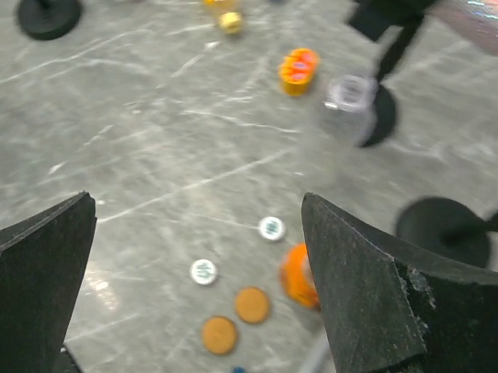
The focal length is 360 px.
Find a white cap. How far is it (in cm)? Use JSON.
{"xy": [202, 272], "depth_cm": 43.5}
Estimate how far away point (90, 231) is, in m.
0.143
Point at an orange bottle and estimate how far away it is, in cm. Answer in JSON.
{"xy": [297, 277], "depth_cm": 35.8}
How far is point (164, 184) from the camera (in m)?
0.490
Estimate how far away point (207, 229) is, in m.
0.463
